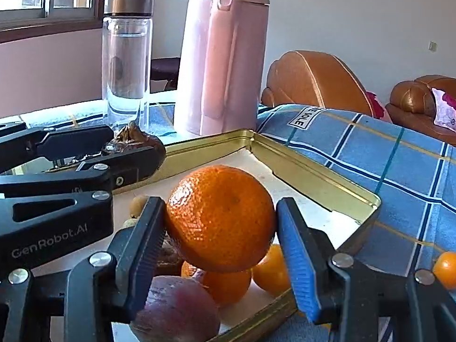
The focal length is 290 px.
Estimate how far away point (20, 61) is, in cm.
114.3
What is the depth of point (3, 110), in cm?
109.4
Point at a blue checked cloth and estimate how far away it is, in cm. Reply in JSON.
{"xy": [446, 203], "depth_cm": 27.4}
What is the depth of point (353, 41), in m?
2.275
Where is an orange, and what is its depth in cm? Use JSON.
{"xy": [219, 212], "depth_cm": 10.3}
